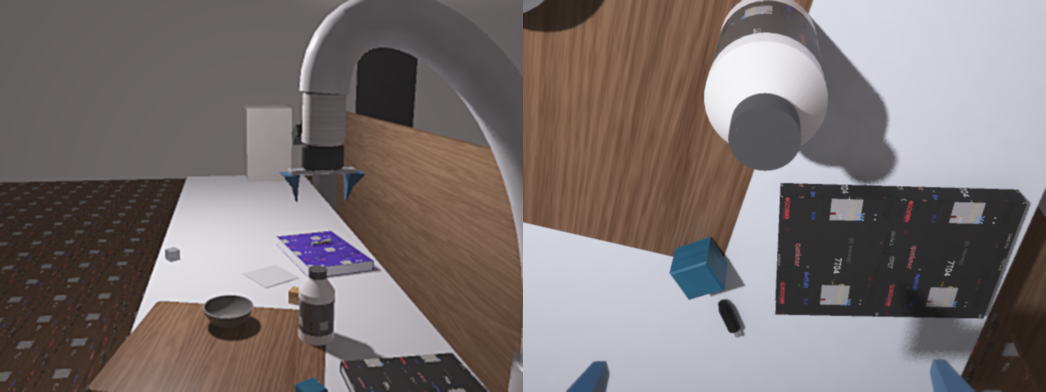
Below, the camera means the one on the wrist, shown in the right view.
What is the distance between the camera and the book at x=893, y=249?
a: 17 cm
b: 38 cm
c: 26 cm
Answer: b
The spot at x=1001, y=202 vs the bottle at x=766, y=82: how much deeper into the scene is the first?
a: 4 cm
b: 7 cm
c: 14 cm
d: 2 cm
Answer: c
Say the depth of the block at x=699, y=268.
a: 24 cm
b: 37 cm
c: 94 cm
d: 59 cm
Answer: b
